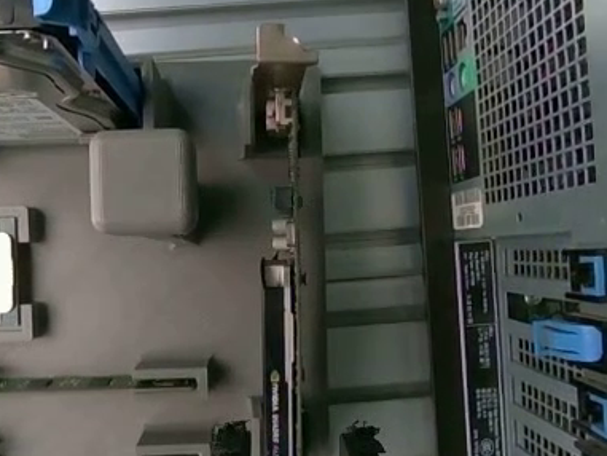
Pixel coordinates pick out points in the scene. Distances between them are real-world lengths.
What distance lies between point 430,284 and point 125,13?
0.673 ft

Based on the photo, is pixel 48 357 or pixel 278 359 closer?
pixel 278 359

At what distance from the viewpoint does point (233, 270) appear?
1.026 ft

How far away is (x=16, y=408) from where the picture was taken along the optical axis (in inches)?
11.78

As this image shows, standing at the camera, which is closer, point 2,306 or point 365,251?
point 2,306

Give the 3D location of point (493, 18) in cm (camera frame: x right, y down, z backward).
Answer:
(7.3, -8.1, -25.3)

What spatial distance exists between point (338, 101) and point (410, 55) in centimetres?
4.1

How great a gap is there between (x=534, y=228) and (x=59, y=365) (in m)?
0.227

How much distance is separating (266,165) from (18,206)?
12.2 centimetres

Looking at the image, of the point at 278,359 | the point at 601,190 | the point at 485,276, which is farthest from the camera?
the point at 485,276

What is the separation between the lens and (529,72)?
225 mm

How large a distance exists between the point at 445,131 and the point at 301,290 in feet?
0.342

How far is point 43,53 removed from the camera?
17.5 cm

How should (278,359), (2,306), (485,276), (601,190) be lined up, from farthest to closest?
(485,276) > (2,306) > (278,359) > (601,190)

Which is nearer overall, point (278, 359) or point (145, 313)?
point (278, 359)

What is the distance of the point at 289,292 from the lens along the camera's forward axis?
24.0 cm

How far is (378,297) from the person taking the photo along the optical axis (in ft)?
1.063

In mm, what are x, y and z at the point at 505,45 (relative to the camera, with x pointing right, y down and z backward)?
(75, -68, -243)

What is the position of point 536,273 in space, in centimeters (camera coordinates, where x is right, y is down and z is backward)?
(9.9, 2.0, -27.4)

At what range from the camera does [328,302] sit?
322mm

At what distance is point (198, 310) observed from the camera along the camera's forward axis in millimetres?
310

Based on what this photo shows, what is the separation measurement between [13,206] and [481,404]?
9.91 inches

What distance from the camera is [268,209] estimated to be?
31.5cm
